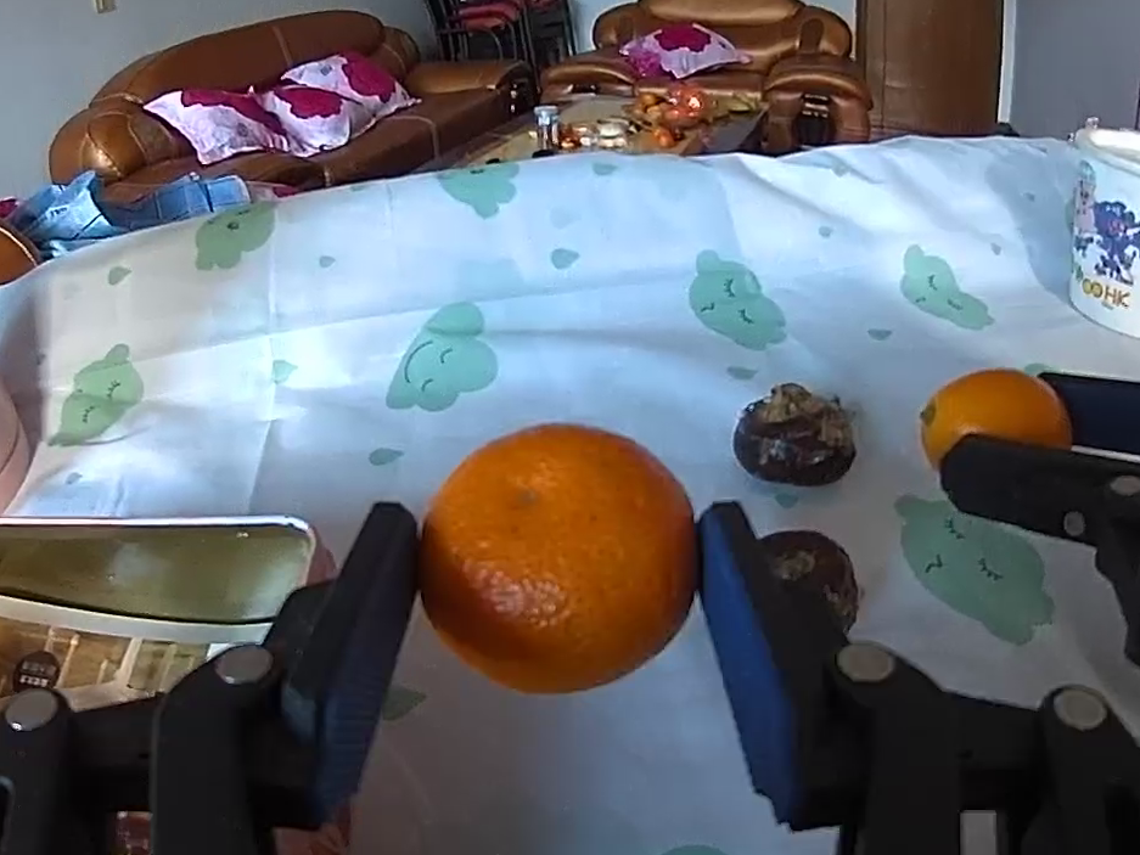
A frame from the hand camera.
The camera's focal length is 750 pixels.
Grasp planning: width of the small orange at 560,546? about 4.3 cm
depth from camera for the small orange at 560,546 about 10.6 cm
